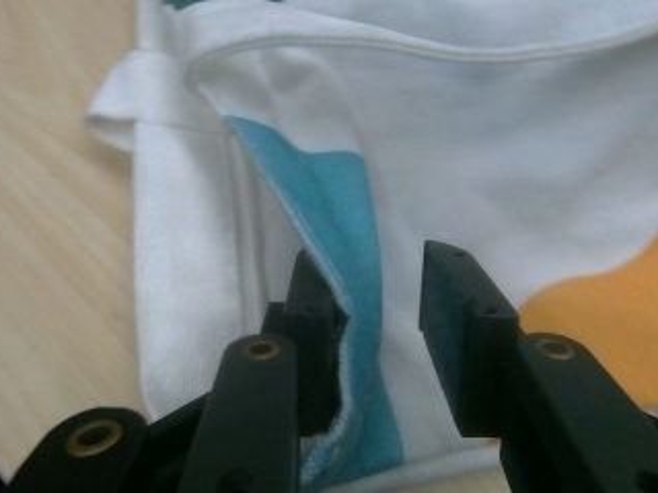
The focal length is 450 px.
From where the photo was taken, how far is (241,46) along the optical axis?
12.7 centimetres

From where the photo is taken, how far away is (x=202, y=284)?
0.100 m

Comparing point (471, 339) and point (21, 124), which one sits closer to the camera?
point (471, 339)

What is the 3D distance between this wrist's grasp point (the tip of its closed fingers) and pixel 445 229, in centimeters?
3.6

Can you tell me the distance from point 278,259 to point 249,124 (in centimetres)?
3.8

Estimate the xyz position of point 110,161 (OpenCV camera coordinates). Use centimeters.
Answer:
(-5.9, -2.3, 12.1)

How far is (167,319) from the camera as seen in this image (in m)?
0.096

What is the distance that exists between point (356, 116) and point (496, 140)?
0.050 metres

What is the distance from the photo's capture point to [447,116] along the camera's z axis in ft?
0.489

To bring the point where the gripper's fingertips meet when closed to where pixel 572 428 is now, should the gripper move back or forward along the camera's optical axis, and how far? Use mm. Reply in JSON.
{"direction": "back", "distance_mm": 59}

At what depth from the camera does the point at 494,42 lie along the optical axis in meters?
0.164

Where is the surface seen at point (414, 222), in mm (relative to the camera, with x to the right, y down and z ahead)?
(25, -7, 133)

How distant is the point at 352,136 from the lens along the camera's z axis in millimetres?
135

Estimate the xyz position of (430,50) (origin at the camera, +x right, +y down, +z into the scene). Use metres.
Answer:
(0.034, -0.066, 0.149)

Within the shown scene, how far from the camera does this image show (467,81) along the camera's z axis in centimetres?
15.4

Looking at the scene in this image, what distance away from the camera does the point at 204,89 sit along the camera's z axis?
0.125 m

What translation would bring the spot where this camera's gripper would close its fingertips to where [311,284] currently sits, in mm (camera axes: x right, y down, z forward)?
(-15, 1, -25)

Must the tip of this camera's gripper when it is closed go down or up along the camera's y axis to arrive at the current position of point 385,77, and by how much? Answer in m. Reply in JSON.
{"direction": "up", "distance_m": 0.062}

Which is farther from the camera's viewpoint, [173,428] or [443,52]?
[443,52]

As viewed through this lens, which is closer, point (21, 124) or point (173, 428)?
point (173, 428)

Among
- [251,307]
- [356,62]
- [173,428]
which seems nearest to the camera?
[173,428]

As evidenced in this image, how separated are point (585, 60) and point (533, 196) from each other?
2.44 inches

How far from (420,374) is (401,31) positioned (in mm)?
127

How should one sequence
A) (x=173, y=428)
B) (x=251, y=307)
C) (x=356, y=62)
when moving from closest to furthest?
(x=173, y=428) → (x=251, y=307) → (x=356, y=62)

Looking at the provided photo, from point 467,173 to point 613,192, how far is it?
59mm

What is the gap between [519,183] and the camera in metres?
0.147
